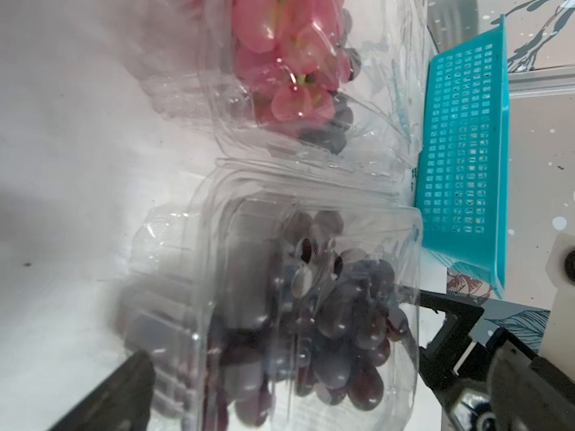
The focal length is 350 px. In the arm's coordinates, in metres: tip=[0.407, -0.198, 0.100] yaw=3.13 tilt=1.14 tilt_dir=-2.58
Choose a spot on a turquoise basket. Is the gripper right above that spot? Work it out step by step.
Turquoise basket: at (463, 169)
Where the gripper would land: (135, 314)
Offset right in the image ≈ 0.394 m
Offset up in the image ≈ 0.067 m
Image right, in the arm's axes = (cos(yaw), sin(yaw)) = (cos(3.13), sin(3.13)) = (-1.000, 0.012)
Image up, in the arm's axes = (-sin(yaw), cos(yaw)) = (-0.012, -1.000)
Move = offset right × image right + offset up × image up = 0.394 × (-1.000, 0.012) + 0.067 × (-0.012, -1.000) = (-0.395, -0.062) m
Target = tip + move = (0.407, -0.198) + (-0.395, -0.062) = (0.012, -0.260) m
Length of the move = √((-0.395)² + (-0.062)²) = 0.400 m
Lined up (within 0.02 m)? 0.400 ≥ 0.02, so no
